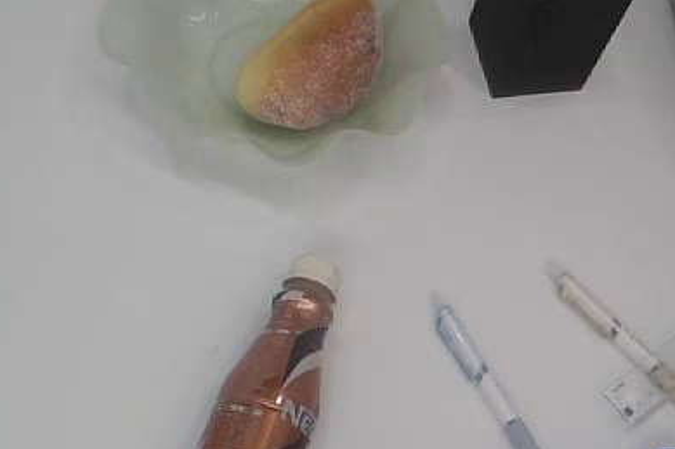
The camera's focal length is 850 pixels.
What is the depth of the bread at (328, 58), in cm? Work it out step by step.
True size: about 10.6 cm
Opposite edges: (260, 119), (379, 13)
Apparent size = sqrt((379 - 260)^2 + (119 - 13)^2) = 159 px
Depth = focal length * true size / apparent size = 850 * 10.6 / 159 = 56.7 cm
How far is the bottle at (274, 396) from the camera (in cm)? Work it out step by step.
True size: about 5.3 cm
Opposite edges: (226, 381), (318, 411)
Apparent size = sqrt((318 - 226)^2 + (411 - 381)^2) = 97 px
Depth = focal length * true size / apparent size = 850 * 5.3 / 97 = 46.4 cm
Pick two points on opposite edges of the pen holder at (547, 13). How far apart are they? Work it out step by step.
True size: about 10.6 cm
Opposite edges: (471, 26), (615, 26)
Apparent size = 615 - 471 = 144 px
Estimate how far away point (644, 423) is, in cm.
53.7
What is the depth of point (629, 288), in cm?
57.3
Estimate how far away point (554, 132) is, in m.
0.61
